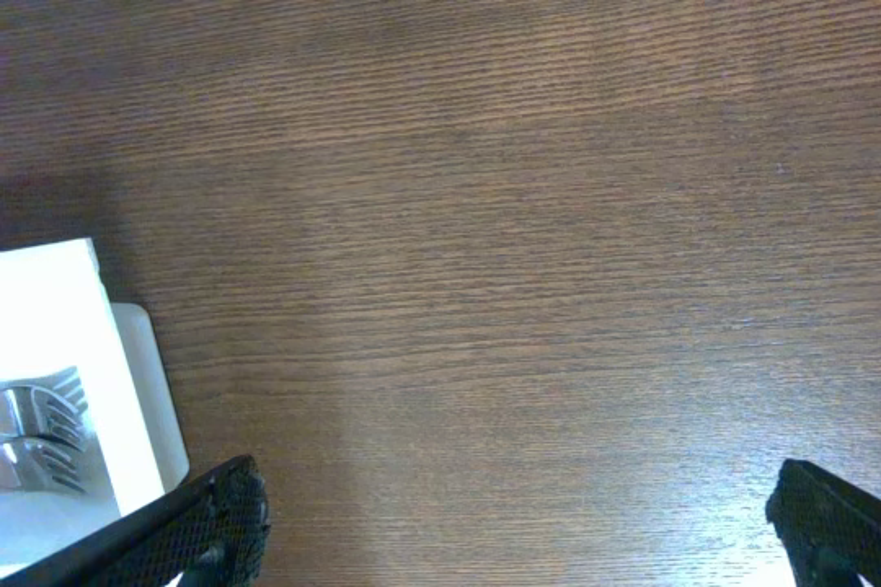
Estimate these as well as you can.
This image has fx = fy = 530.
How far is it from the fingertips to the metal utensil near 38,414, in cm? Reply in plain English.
Something like 25.1 cm.
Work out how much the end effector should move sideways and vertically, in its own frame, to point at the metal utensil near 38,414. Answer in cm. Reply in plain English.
It's 21.1 cm to the left and 7.4 cm down.
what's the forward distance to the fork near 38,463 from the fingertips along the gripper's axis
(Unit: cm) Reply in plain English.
Close to 10.6 cm.
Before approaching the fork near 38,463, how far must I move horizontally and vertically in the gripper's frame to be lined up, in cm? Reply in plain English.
To line the gripper up with the fork near 38,463 in its own frame, it should move 21.3 cm to the left and 9.5 cm down.
